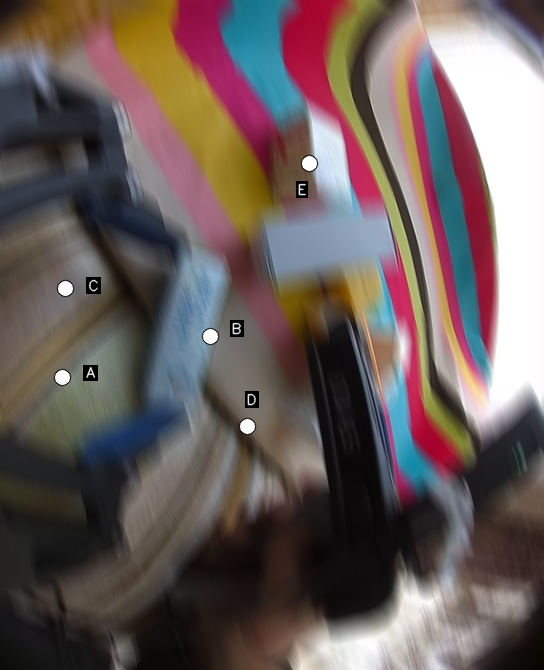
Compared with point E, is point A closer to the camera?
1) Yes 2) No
1)

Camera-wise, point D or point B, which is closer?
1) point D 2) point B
2)

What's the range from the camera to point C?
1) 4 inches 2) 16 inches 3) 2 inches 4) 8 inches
1)

